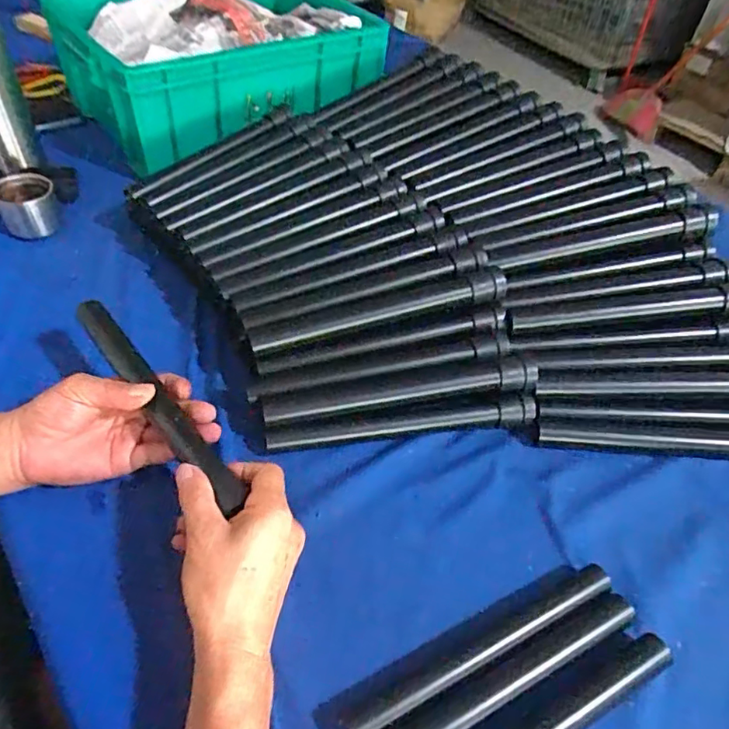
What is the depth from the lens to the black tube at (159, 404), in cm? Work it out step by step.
Edges: (79, 305), (242, 510)
Real size across the line of sight ≈ 20.5 cm
Size in pixels = √((242 − 79)² + (510 − 305)²) = 262 px
Focal length ≈ 550 px
Distance from the camera = focal length × real size ÷ size in pixels = 550 × 20.5 ÷ 262 = 43.0 cm
